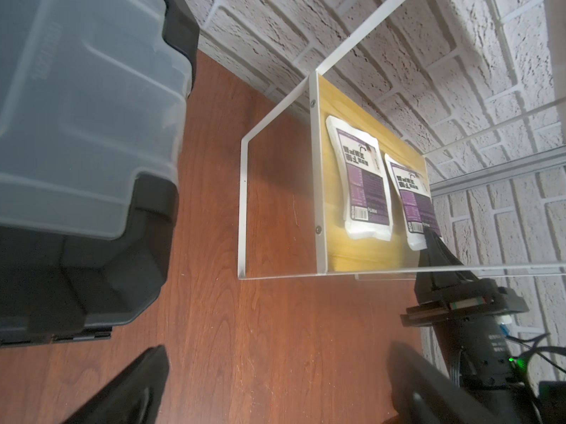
- camera depth of the spot at pixel x=494, y=98 (centimetres): 44
- the spot at pixel x=483, y=373 depth (centimetres): 22
- Distance (the spot at pixel x=558, y=62, the spot at pixel x=456, y=113) (centimetres): 14
- Euclidean distance the spot at pixel x=391, y=46 to the spot at pixel x=483, y=373 (centimetres): 40
